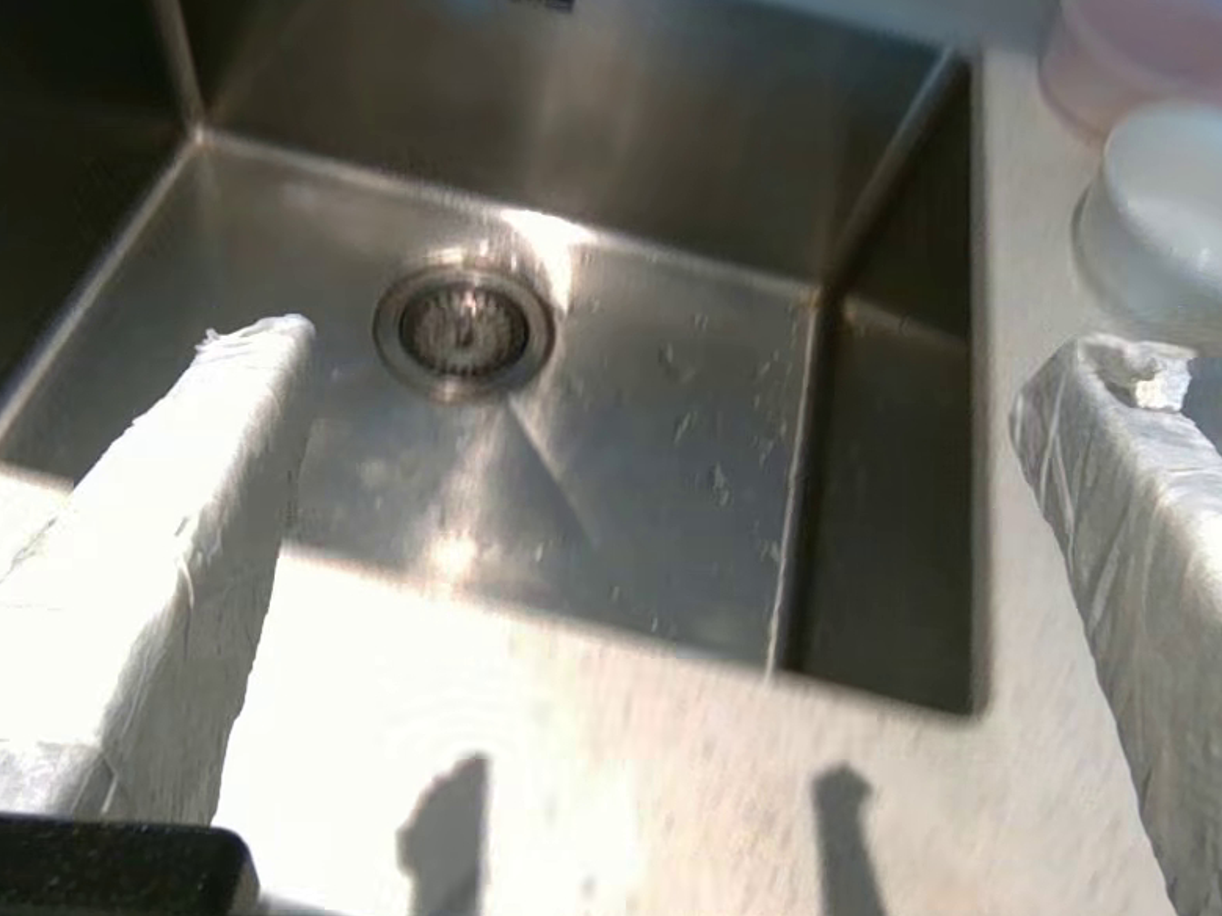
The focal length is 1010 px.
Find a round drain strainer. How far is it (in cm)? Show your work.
Location: (460, 320)
Endpoints: (375, 334), (551, 334)
Apparent size = 551 - 375 = 176 px
Actual size ≈ 11.4 cm
Depth = focal length × actual size / apparent size = 1010 × 11.4 / 176 = 65.4 cm
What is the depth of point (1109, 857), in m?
0.302
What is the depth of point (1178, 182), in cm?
47.9
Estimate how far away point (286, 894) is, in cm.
26.8
